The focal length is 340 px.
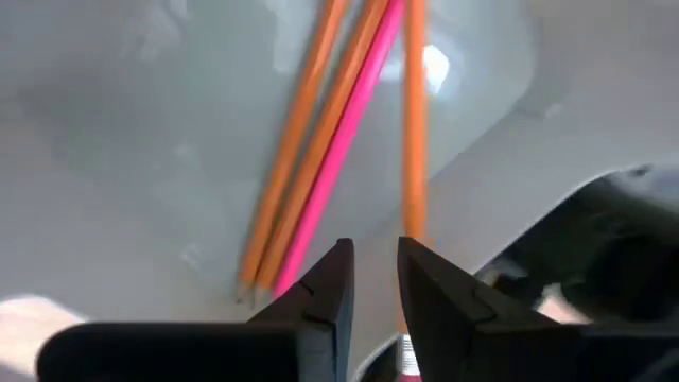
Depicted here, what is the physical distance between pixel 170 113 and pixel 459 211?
0.129 m

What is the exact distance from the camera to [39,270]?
0.443ft

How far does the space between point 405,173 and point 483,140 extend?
4.5 centimetres

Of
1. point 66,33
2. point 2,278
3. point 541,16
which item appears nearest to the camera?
point 66,33

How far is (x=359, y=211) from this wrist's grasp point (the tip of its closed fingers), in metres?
0.060

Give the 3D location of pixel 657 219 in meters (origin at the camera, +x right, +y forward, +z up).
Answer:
(0.123, 0.132, -0.010)

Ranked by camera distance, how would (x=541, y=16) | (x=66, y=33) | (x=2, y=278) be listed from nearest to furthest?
(x=66, y=33), (x=2, y=278), (x=541, y=16)

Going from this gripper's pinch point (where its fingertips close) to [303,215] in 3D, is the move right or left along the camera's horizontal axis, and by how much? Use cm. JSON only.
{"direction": "left", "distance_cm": 2.8}

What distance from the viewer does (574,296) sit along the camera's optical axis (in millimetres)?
138

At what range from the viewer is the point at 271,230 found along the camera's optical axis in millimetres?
157

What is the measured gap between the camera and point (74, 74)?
0.115 meters

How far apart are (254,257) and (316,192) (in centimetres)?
4.2

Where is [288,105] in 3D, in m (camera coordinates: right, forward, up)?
(-0.022, 0.140, 0.036)

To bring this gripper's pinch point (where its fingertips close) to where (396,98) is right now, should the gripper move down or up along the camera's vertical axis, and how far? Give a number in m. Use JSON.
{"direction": "up", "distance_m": 0.060}

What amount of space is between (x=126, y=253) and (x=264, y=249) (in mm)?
57

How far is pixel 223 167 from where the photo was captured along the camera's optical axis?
14.1cm

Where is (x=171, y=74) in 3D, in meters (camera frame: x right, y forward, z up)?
(-0.061, 0.123, 0.043)

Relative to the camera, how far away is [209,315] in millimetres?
163

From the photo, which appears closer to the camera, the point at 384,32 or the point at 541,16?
the point at 384,32

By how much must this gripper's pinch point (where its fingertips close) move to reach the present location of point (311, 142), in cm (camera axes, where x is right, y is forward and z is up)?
(-2.3, 3.9, 4.0)

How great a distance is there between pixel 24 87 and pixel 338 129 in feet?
0.359

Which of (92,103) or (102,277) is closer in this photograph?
(92,103)

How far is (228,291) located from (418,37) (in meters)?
0.143

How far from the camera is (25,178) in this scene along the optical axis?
122 mm

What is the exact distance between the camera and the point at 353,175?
0.527ft

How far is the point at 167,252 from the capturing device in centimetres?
14.8

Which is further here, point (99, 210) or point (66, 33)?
point (99, 210)
